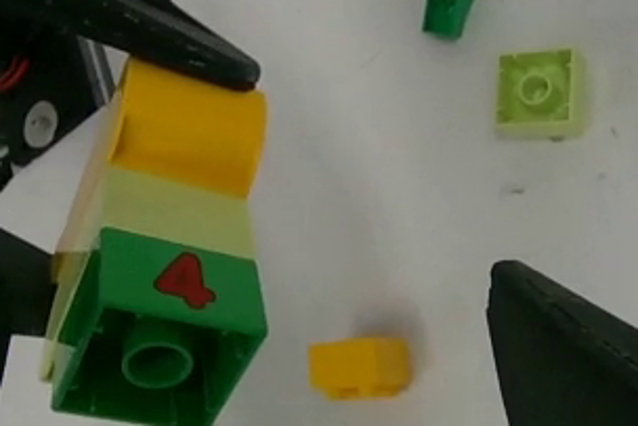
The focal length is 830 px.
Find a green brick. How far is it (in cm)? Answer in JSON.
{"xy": [540, 84], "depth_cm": 33.4}
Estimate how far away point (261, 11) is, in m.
0.44
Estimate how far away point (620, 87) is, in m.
0.33
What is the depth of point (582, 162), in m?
0.33
